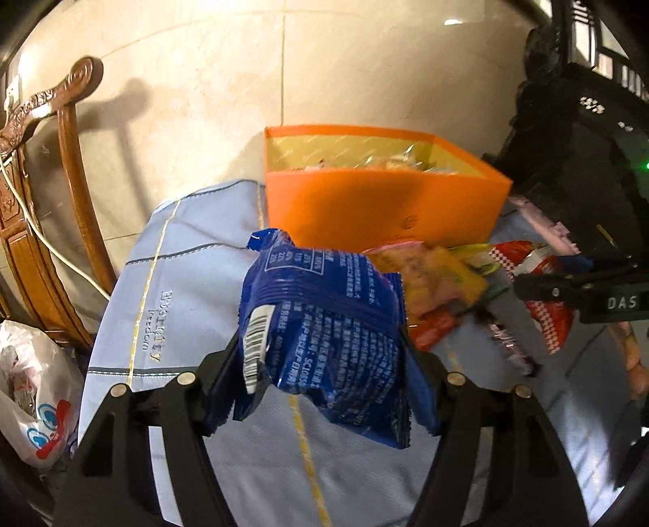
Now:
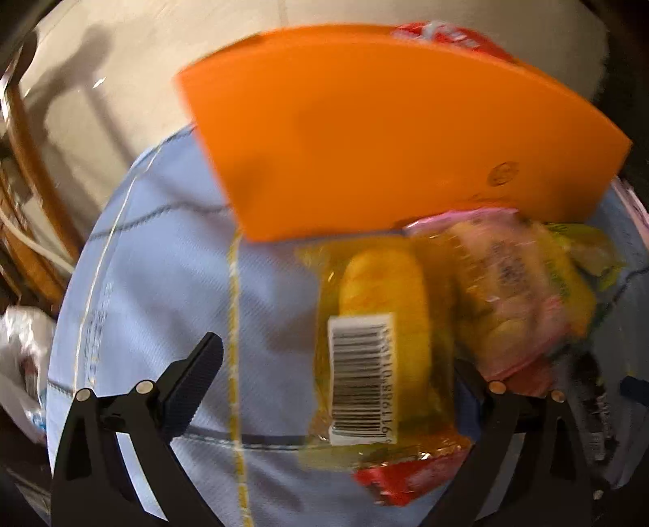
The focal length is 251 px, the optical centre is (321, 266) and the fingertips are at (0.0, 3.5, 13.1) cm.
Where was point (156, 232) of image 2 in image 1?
[208, 258]
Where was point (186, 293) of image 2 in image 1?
[239, 292]
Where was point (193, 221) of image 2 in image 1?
[235, 253]
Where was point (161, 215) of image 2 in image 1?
[207, 248]
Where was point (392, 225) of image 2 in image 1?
[353, 253]
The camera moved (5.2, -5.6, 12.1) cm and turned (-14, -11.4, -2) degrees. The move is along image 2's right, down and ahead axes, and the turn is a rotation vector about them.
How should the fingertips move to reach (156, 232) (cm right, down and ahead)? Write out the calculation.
Same point in image 1: (208, 258)
Lens distortion: too large to triangulate
Estimated depth ≈ 17.2 cm
Right of the camera ≈ -13.5 cm
Down from the camera ≈ -2.8 cm
Offset = (right, down, depth) - fingertips = (-13.5, -2.8, 17.2) - (0.0, 3.5, 13.1) = (-13.5, -6.3, 4.1) cm
Would the fingertips close on that exact spot? no
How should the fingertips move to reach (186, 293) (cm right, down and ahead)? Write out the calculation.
Same point in image 1: (239, 292)
Lens distortion: too large to triangulate
Estimated depth ≈ 14.1 cm
Right of the camera ≈ -8.5 cm
Down from the camera ≈ 1.7 cm
Offset = (right, down, depth) - fingertips = (-8.5, 1.7, 14.1) - (0.0, 3.5, 13.1) = (-8.5, -1.8, 1.0) cm
Would the fingertips close on that exact spot? no
